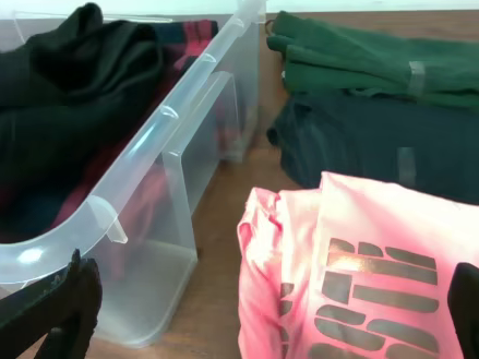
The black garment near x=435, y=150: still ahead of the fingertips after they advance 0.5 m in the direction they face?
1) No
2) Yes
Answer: 1
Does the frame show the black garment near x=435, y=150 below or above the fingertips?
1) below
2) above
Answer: 2
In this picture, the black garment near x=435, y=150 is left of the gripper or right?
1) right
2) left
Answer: 1
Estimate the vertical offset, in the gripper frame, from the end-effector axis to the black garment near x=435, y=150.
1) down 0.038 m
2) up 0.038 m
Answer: 1
